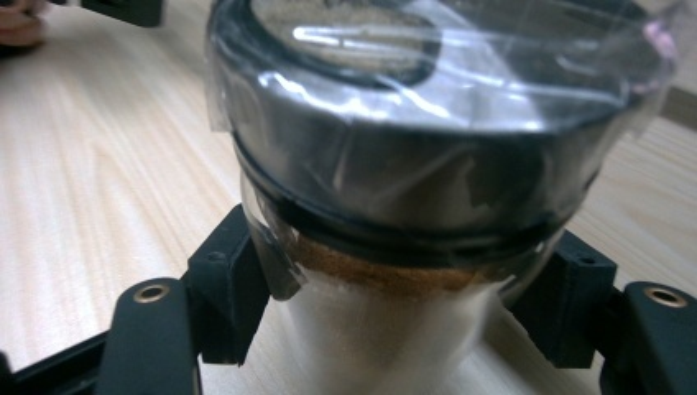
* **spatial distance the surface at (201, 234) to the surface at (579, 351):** 177 millimetres.
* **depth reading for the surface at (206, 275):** 69 millimetres.
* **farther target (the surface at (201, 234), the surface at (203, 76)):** The surface at (203, 76).
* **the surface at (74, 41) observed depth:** 343 millimetres.
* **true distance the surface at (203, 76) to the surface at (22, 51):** 181 millimetres.
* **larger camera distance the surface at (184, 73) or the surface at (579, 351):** The surface at (184, 73).
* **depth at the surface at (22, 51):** 327 millimetres.
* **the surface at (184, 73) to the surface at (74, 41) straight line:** 137 millimetres.
